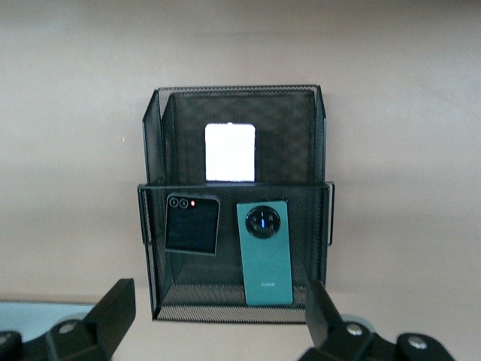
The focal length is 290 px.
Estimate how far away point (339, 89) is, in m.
0.486
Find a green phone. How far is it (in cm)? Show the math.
Position in the image: (265, 251)
Edge pixels: (241, 255), (289, 252)
Size in the image = √((289 - 241)² + (255 - 252)²) = 48 px
Actual size ≈ 6.6 cm
Depth = focal length · actual size / size in the image = 290 · 6.6 / 48 = 39.9 cm
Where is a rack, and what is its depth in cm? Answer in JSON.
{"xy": [151, 150], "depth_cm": 41.1}
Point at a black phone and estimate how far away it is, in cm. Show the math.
Position in the image: (191, 224)
Edge pixels: (189, 252), (193, 198)
Size in the image = √((193 - 189)² + (252 - 198)²) = 54 px
Actual size ≈ 7.8 cm
Depth = focal length · actual size / size in the image = 290 · 7.8 / 54 = 41.9 cm
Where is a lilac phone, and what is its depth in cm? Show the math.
Position in the image: (230, 153)
Edge pixels: (205, 152), (255, 152)
Size in the image = 255 - 205 = 50 px
Actual size ≈ 8.8 cm
Depth = focal length · actual size / size in the image = 290 · 8.8 / 50 = 51.0 cm
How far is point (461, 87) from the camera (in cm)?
47.4
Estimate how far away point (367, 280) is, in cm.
54.7
